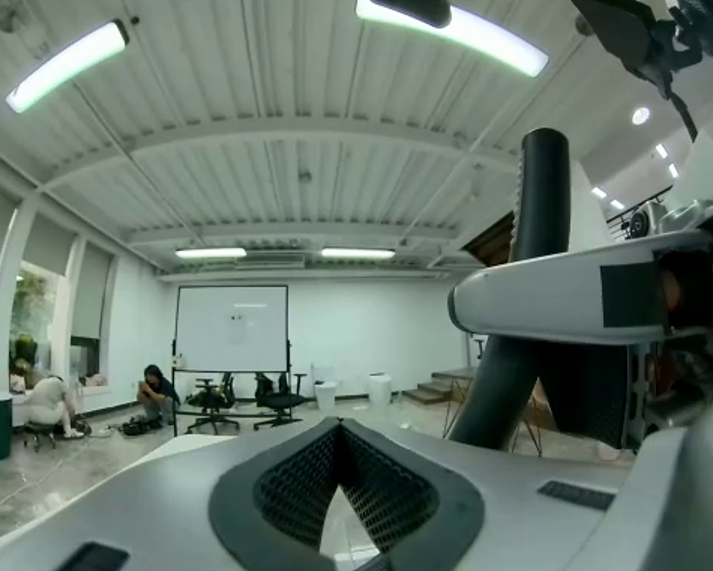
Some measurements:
Tell me how far into the scene pixel (368, 209) sits, measured from the camera.
9.9 ft
need distance pixel (341, 113) to pixel (434, 238)
7.7 ft
What's the spatial distance between pixel (288, 233) and pixel (215, 140)?
5.4 ft
I'd like to know the distance between pixel (368, 209) and pixel (192, 175).
7.1 ft
How far back from the lens is pixel (341, 113)?
5.4 ft
Pixel (215, 140) or pixel (288, 233): which one is farther away from the camera?
Pixel (288, 233)
